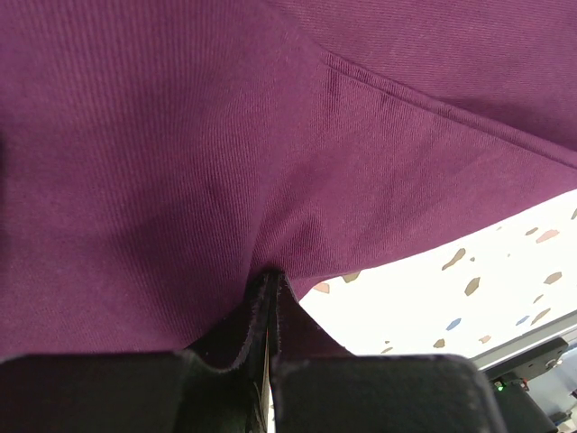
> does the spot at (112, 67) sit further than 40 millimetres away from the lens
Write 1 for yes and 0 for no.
1
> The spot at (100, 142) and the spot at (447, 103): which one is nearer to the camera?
The spot at (100, 142)
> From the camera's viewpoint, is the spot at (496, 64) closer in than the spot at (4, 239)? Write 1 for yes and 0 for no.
0
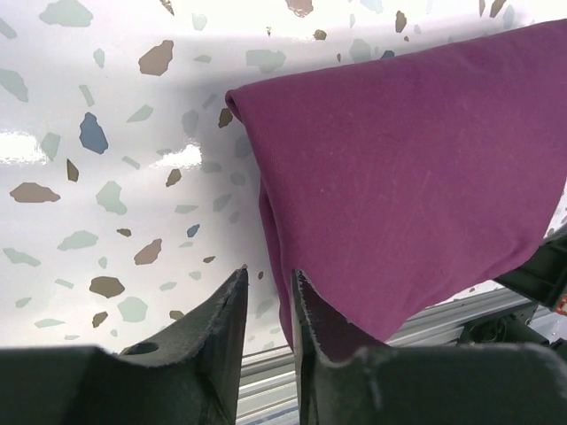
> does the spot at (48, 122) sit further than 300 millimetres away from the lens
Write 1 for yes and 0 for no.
0
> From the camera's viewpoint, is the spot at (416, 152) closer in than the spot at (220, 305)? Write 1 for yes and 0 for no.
0
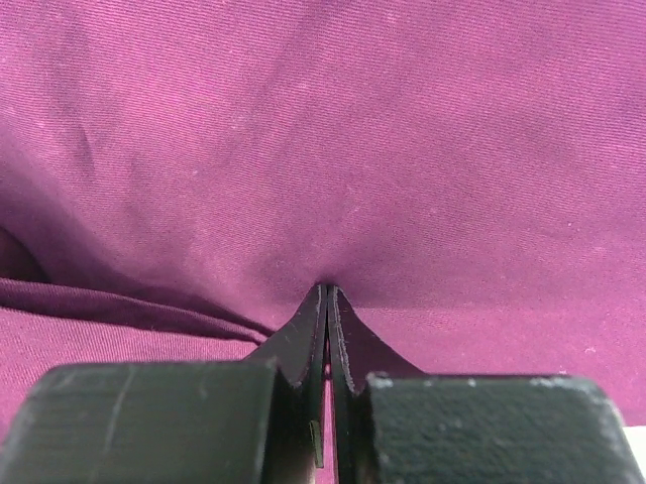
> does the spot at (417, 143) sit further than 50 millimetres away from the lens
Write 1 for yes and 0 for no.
1
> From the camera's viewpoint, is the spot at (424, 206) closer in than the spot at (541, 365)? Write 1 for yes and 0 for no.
1
